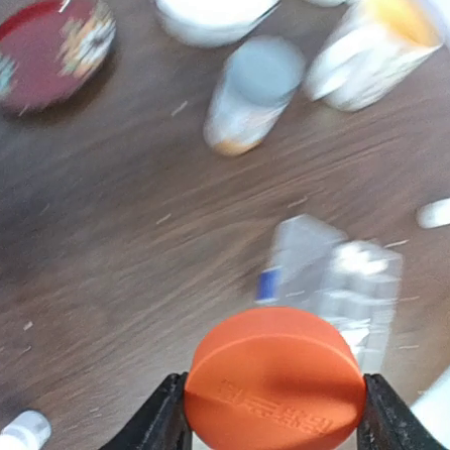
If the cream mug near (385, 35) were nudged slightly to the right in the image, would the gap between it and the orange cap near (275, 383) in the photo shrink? no
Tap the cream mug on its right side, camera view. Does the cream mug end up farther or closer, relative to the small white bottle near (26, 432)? closer
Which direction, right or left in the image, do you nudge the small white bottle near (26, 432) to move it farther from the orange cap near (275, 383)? left
